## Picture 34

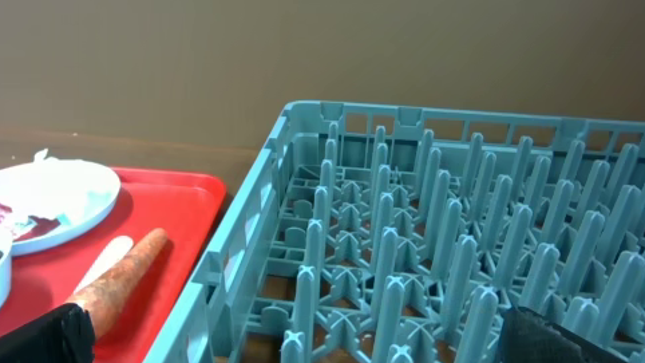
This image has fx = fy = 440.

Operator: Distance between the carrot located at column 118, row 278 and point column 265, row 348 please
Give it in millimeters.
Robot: 127
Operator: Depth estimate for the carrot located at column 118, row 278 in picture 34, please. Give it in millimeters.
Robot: 331
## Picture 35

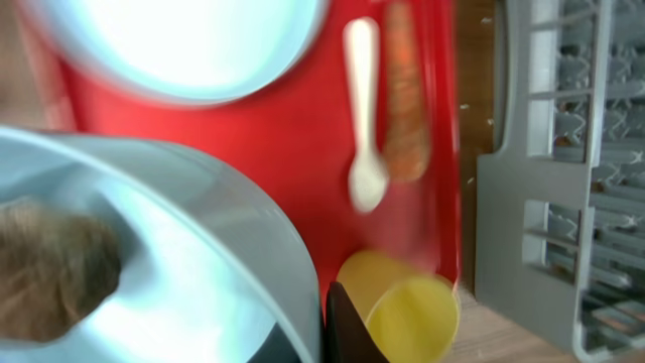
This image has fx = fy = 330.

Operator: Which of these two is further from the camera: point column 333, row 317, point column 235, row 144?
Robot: point column 235, row 144
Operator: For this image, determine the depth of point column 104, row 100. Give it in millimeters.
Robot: 221
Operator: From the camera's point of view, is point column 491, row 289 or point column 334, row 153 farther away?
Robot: point column 491, row 289
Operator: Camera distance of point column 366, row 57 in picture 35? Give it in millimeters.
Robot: 262
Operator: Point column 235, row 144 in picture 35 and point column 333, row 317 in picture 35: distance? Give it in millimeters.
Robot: 202
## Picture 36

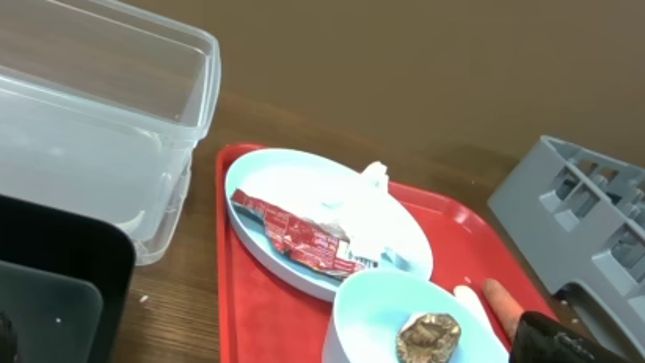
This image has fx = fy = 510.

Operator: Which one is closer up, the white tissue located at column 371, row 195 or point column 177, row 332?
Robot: point column 177, row 332
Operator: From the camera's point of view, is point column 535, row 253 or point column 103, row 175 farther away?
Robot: point column 535, row 253
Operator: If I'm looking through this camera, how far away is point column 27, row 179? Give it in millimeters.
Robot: 303
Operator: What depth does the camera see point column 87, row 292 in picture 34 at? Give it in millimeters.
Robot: 307
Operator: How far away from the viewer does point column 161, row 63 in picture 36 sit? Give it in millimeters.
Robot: 422
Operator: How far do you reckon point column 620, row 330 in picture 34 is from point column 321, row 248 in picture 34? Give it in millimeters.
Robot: 242
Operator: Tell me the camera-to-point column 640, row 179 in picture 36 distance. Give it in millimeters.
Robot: 661
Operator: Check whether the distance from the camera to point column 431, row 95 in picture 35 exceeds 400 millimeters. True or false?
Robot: false
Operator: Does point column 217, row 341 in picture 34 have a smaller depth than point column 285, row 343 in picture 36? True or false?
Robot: true
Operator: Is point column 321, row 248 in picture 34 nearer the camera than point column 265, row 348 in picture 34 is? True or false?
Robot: false
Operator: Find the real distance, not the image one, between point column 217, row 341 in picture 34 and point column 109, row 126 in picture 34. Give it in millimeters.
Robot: 495
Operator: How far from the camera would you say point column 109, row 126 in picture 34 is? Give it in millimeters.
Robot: 653
